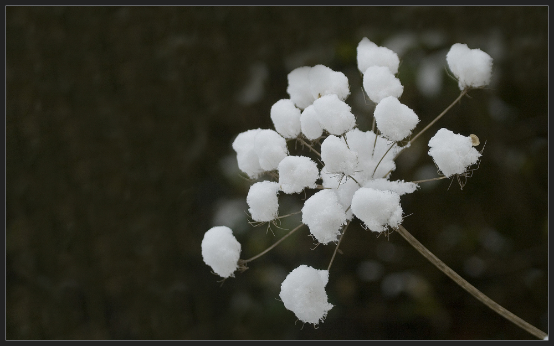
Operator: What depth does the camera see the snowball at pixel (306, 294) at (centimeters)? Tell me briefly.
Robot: Its depth is about 14.3 cm.
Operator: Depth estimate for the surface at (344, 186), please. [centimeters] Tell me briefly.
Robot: That's 15.2 cm.
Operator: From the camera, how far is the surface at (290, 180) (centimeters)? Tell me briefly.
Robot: 14.2 cm.
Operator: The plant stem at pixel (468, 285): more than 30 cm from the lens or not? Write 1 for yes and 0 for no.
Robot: 0
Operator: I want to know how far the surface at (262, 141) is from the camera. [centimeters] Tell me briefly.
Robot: 15.6 cm from the camera.
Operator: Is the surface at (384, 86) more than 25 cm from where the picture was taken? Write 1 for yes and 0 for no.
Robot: 0
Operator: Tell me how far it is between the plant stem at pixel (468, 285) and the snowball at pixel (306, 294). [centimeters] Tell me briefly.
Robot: Looks like 4.9 cm.
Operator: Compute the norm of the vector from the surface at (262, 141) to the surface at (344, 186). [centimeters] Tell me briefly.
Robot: They're about 2.9 cm apart.
